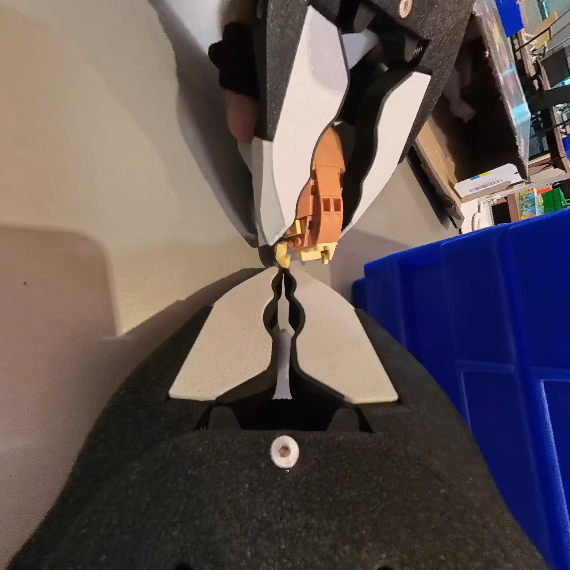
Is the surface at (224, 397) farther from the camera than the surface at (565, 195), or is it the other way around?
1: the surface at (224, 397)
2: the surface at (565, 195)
2
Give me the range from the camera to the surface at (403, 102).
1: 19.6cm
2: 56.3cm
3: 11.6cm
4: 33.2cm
3
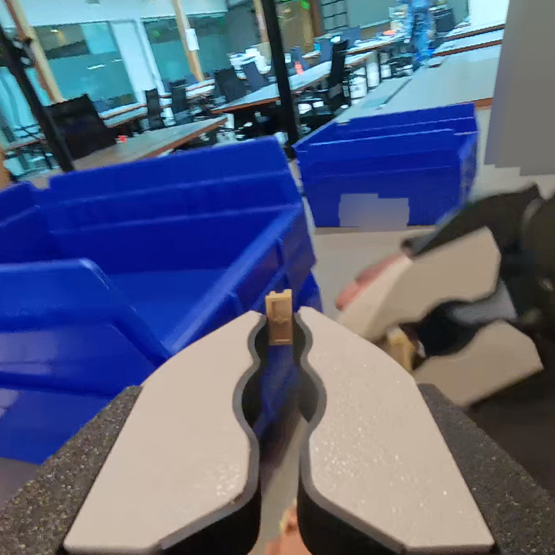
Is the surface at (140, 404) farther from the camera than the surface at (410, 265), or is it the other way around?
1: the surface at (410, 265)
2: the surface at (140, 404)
1
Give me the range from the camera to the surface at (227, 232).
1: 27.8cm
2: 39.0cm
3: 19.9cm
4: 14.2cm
2
